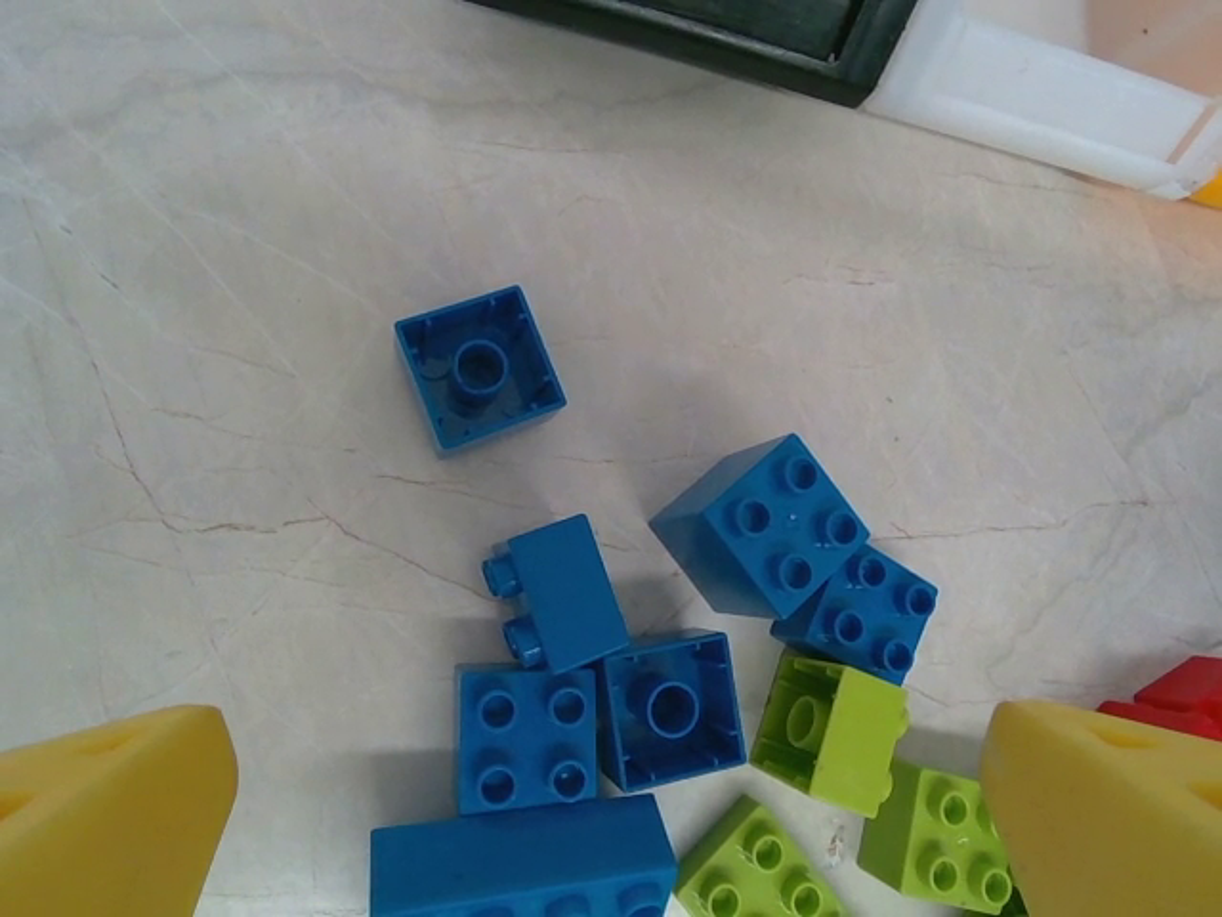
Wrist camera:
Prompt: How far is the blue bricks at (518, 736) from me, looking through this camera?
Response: Around 6.6 inches.

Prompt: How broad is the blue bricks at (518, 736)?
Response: Just about 1.2 inches.

